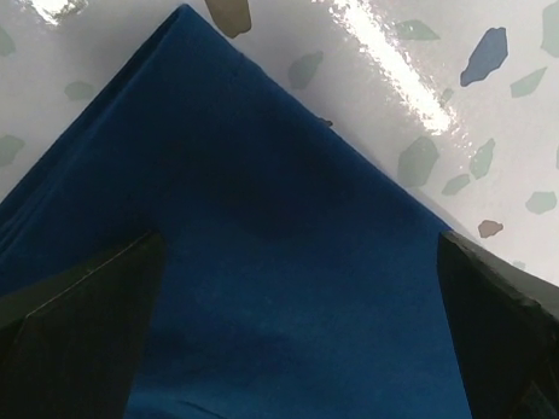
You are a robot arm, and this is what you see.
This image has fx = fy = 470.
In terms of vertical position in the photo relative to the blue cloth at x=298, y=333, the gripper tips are further up.
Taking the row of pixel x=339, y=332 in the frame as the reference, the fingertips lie above it.
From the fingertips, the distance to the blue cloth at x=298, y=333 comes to 2 inches.
